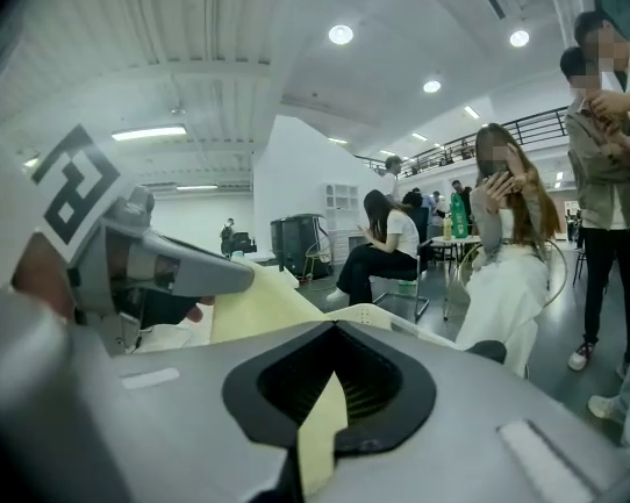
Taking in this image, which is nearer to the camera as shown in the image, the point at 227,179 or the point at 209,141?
the point at 209,141

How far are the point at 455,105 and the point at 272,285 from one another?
660.1 centimetres

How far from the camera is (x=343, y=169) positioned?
160.16 inches

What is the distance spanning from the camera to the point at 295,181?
3.484 meters

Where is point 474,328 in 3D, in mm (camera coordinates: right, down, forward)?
(459, 240, 376)

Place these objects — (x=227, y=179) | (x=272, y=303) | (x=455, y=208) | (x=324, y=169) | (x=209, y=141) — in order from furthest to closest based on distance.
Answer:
1. (x=227, y=179)
2. (x=324, y=169)
3. (x=209, y=141)
4. (x=455, y=208)
5. (x=272, y=303)

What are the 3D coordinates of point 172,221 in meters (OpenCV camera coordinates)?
(-4.266, -0.811, 4.519)

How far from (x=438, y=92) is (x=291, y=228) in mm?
5515

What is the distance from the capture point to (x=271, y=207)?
322.0cm

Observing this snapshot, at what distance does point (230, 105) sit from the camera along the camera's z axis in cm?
188.8

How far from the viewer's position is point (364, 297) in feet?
4.558

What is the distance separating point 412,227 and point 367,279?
57.0 cm

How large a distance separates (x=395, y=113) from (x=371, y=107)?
879 mm

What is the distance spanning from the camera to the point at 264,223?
3080mm

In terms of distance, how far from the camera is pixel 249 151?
310.5 cm

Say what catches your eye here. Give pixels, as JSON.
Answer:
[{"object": "yellow towel", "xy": [317, 429]}]

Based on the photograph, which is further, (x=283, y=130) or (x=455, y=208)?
(x=283, y=130)

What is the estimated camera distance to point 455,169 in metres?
3.788
